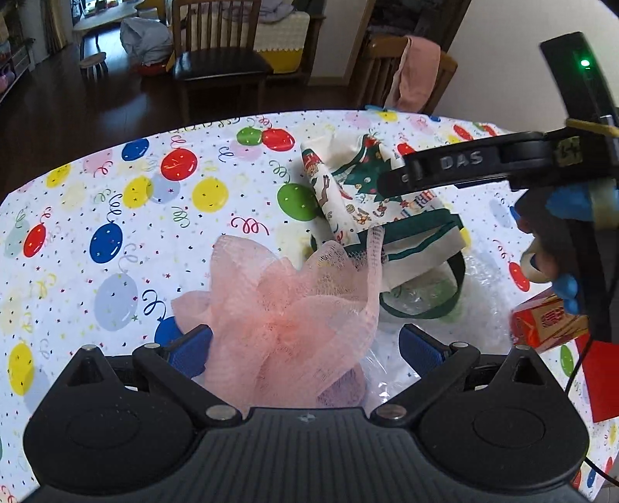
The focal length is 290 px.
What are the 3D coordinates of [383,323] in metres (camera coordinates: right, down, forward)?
(0.064, 0.055, 0.229)

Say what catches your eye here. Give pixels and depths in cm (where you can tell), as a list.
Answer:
- fluffy pink mesh bath sponge [286, 305]
- tablecloth [116, 216]: 23.6 cm
- orange carton [545, 323]: 20.8 cm

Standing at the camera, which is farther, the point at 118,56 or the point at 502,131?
the point at 118,56

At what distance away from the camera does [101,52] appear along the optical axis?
1.52 m

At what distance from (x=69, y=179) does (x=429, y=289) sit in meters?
0.40

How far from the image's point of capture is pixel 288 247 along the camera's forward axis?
0.836 feet

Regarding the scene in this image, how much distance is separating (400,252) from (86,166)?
0.35 metres

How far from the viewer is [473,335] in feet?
0.80

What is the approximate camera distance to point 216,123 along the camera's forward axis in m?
0.33

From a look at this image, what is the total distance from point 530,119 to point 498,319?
0.79m

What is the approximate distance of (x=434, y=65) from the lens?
2.478 feet

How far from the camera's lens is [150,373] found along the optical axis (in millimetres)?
68

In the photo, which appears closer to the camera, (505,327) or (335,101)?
(505,327)

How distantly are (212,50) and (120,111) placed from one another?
0.76 metres

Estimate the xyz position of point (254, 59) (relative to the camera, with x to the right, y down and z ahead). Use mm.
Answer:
(-235, -889, 1075)

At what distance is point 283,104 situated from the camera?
5.019 ft

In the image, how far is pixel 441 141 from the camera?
16.07 inches

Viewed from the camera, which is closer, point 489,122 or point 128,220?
point 128,220
